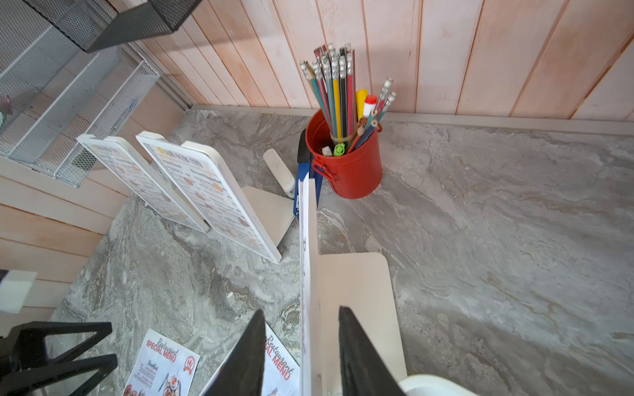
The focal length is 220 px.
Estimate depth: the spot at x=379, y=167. In camera coordinates, the spot at x=379, y=167 has a depth of 34.3 cm.
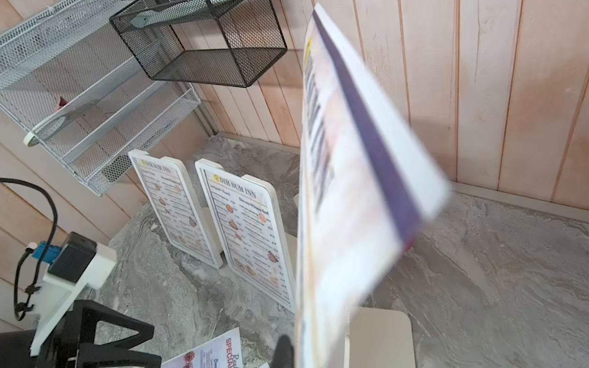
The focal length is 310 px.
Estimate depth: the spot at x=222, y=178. In camera coordinates, the spot at x=222, y=178 has a depth of 45.1 cm.
